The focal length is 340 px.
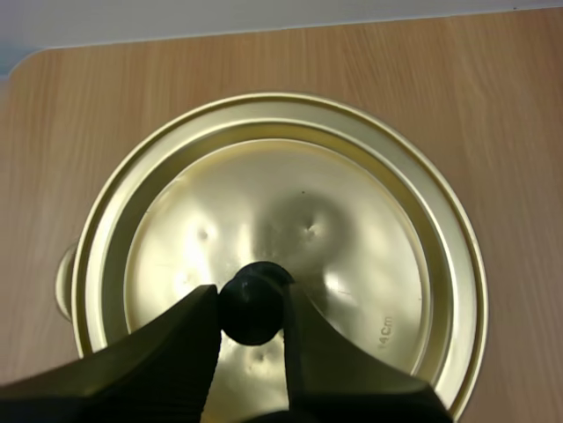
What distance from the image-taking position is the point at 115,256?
18.9 centimetres

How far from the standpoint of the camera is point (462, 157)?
0.900 feet

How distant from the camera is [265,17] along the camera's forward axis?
303mm

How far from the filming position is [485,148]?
274 millimetres

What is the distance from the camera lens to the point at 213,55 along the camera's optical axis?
0.316 metres

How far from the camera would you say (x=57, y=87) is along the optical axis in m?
0.322

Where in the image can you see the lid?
[361, 219]

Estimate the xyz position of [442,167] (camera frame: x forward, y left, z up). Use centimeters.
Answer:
(27.4, -12.4, 3.4)

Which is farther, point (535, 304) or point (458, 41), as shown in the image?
point (458, 41)

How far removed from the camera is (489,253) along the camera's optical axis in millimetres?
256

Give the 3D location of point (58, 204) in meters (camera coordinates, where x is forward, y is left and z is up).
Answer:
(0.293, 0.198, 0.005)

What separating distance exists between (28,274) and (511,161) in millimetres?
404

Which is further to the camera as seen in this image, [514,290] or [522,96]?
[522,96]

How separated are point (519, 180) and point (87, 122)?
37.2 cm

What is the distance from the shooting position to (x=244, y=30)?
317 millimetres

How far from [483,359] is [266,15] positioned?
1.066 ft

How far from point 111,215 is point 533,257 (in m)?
0.289

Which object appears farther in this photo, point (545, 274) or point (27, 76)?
point (27, 76)
